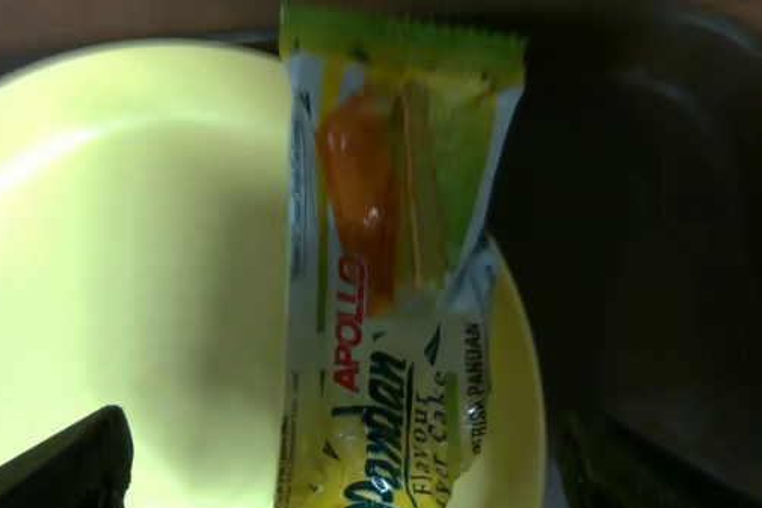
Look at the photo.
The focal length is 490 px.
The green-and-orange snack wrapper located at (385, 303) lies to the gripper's right.
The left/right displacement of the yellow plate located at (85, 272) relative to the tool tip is 7.2cm left.
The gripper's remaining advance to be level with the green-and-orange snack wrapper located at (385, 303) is 2.3cm.
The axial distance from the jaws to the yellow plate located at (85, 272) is 5.5cm.
